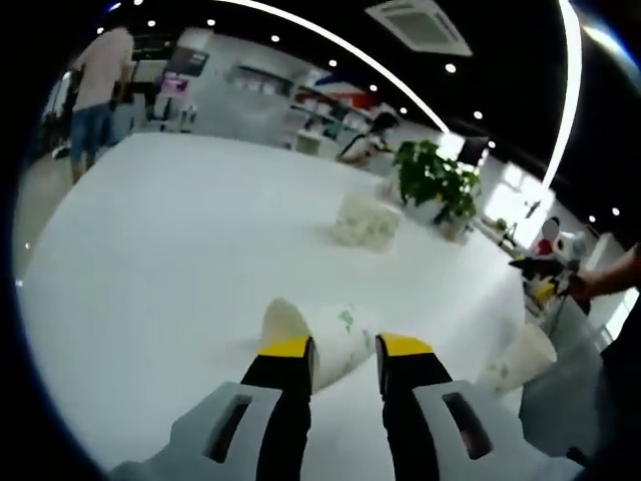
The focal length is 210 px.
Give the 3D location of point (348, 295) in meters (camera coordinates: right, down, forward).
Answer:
(0.010, 0.065, 0.268)

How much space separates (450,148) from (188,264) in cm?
631.2

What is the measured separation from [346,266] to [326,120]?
5442 mm

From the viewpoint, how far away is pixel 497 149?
4.01 meters

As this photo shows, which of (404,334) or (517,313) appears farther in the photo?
(517,313)

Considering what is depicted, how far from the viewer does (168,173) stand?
0.33 m

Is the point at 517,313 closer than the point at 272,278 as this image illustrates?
No

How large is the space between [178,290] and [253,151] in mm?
697

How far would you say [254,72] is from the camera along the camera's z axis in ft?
10.49

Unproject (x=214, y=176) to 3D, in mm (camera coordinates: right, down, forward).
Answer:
(-279, -150, 398)

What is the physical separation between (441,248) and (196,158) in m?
0.77

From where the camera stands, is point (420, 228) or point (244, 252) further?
point (420, 228)

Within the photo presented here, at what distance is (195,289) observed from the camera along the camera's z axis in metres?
0.17

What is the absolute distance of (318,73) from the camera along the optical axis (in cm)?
397.9

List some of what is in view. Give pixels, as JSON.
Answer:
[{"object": "white counter", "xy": [150, 251]}]

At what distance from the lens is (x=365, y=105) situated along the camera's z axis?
5137mm

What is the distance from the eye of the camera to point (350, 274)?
0.31 meters

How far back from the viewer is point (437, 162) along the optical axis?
0.64 meters
